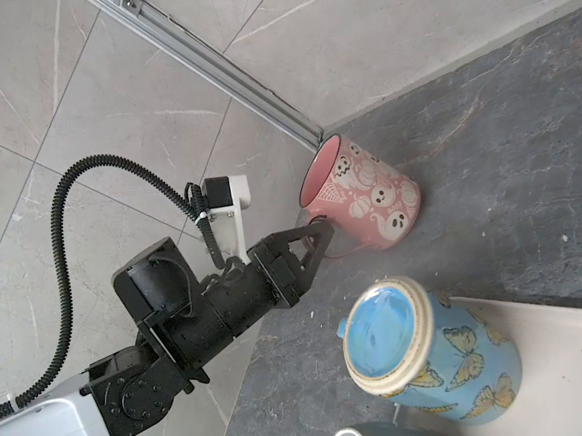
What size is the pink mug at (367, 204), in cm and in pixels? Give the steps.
Real size ≈ 13.7 cm
Edge pixels: (309, 167), (408, 230)
Size in the image = √((408 − 309)² + (230 − 167)²) = 117 px
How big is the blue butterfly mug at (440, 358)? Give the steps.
Real size ≈ 13.7 cm
Edge pixels: (348, 316), (516, 394)
Size in the image = √((516 − 348)² + (394 − 316)²) = 185 px
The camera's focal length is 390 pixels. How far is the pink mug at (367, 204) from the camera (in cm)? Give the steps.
Distance from the camera = focal length × real size ÷ size in the image = 390 × 13.7 ÷ 117 = 45.7 cm
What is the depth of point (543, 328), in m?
0.305
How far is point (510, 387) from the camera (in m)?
0.300
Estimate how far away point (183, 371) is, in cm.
37.1
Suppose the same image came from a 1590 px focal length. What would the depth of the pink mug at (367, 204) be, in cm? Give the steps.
Distance from the camera = focal length × real size ÷ size in the image = 1590 × 13.7 ÷ 117 = 186.2 cm
